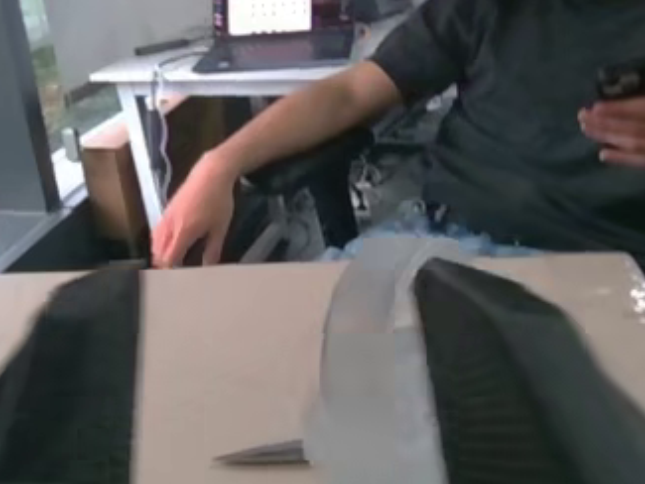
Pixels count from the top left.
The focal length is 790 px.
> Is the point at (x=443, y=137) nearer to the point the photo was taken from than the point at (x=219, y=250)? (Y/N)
N.
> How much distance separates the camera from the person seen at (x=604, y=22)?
102.0 cm.
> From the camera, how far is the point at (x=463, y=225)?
101.6 cm.
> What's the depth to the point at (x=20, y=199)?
145.6 cm.
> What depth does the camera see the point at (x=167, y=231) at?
89.8 cm.
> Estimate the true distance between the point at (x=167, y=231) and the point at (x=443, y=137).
42.4 cm.
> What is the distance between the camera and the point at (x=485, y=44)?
109.7 cm.
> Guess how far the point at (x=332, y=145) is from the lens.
106.6 cm.
